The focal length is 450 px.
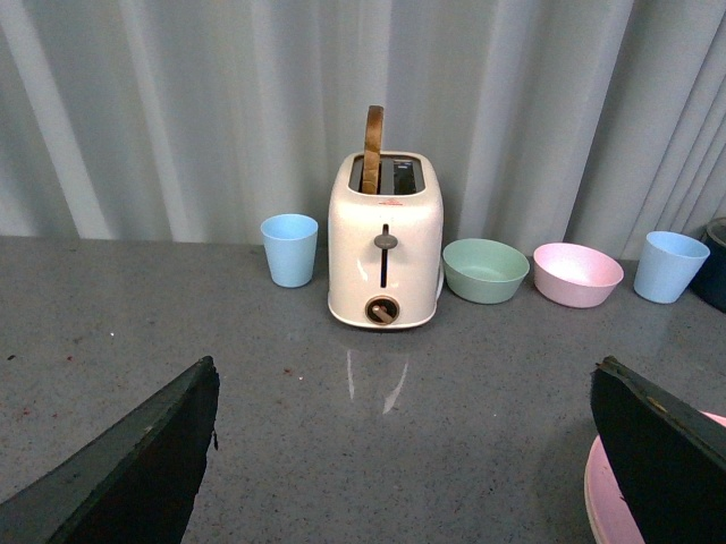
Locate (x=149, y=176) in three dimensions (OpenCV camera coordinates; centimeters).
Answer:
(-33.9, -16.3, 71.4)

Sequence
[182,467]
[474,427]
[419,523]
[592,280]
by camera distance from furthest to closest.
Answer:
[592,280] > [474,427] > [419,523] > [182,467]

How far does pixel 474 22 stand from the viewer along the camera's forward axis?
566 mm

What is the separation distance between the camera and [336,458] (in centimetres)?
40.6

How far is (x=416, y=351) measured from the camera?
53.5cm

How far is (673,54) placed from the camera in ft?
1.790

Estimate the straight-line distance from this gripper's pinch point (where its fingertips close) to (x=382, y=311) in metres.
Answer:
0.419

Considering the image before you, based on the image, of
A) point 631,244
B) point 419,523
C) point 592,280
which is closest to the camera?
point 419,523

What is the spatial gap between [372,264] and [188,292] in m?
0.284

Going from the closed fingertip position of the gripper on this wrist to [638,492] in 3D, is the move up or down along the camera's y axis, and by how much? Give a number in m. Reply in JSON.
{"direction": "down", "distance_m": 0.020}

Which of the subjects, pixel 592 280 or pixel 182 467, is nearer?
pixel 182 467

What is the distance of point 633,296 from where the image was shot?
0.653m

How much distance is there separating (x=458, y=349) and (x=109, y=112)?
59.8 centimetres

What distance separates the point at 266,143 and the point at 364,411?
1.315 ft

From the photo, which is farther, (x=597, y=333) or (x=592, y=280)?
(x=592, y=280)

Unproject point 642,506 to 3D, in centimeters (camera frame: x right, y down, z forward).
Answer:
(5.3, 4.3, 8.5)

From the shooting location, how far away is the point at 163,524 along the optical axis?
0.078 m

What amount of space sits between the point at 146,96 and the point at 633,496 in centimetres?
68.9

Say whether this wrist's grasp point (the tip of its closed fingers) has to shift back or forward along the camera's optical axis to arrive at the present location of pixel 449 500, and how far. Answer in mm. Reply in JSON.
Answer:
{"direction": "forward", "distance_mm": 272}

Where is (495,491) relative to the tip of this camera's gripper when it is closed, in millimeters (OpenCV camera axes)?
(104, 160, 281)

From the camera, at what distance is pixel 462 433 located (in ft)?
1.424

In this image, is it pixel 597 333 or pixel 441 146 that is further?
pixel 441 146

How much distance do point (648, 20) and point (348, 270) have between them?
47.8 centimetres

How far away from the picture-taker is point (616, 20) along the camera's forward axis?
0.525 m

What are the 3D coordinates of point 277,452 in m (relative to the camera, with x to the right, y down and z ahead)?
(-0.077, 0.158, 0.408)

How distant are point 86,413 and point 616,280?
0.652 m

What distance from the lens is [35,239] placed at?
74.8cm
